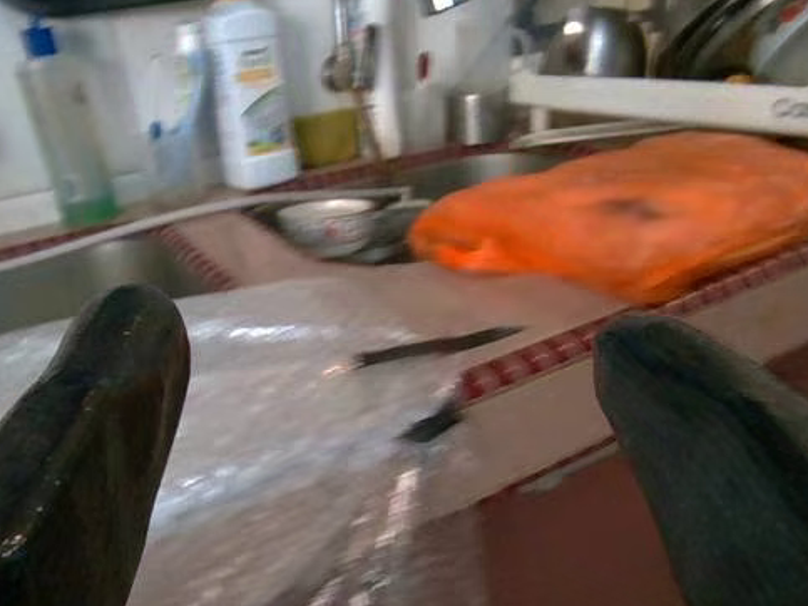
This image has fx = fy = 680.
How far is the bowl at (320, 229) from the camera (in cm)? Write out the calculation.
True size ≈ 8.8 cm
Endpoints: (284, 233), (373, 224)
Size in pixels = √((373 − 284)² + (233 − 224)²) = 89 px
Depth = focal length × true size ÷ size in pixels = 680 × 8.8 ÷ 89 = 67.2 cm
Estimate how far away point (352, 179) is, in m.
0.78
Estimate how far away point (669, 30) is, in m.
0.73
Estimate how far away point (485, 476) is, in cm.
35.1
